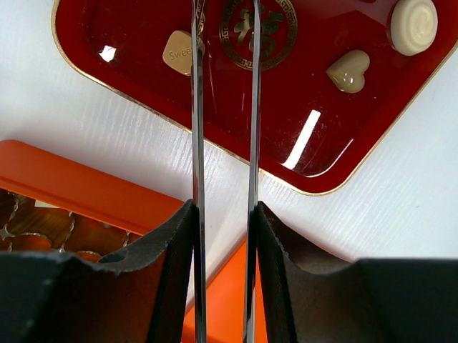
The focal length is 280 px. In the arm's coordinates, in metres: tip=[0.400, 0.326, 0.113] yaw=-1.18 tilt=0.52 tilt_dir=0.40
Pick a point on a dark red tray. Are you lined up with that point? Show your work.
Dark red tray: pixel (318, 30)
Spot straight below the gripper: (227, 154)
Gap right in the image ~ 0.064 m
Gap up in the image ~ 0.095 m
Image right, in the arm's axes = (cos(yaw), sin(yaw)) = (cos(-1.18), sin(-1.18)) = (0.381, -0.925)
Image up, in the arm's axes = (-sin(yaw), cos(yaw)) = (0.925, 0.381)
Move = gap right * image right + gap up * image up = 0.064 * (0.381, -0.925) + 0.095 * (0.925, 0.381) = (0.112, -0.023) m
New position = tip + move = (0.400, 0.326) + (0.112, -0.023) = (0.512, 0.303) m
Distance to move = sqrt(0.112**2 + (-0.023)**2) = 0.114 m
Lined up (within 0.02 m)? 0.114 >= 0.02, so no
